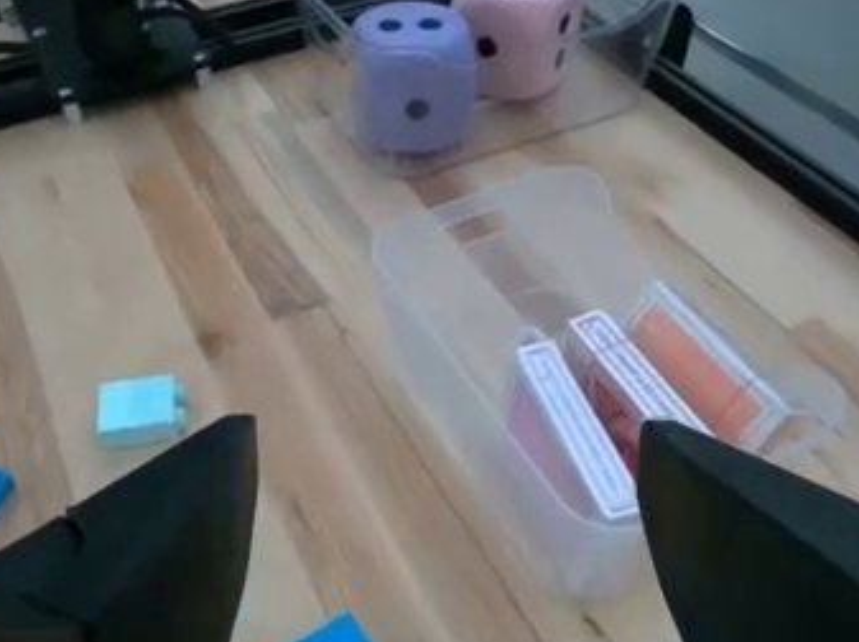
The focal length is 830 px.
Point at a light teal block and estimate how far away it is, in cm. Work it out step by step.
Location: (144, 416)
Opposite edges: (98, 416), (184, 406)
Size in the image = √((184 - 98)² + (416 - 406)²) = 87 px
True size ≈ 4.4 cm
Distance = focal length × true size / size in the image = 830 × 4.4 / 87 = 42.0 cm
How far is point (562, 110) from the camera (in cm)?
63.5
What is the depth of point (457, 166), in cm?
59.2
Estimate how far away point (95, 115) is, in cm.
65.0
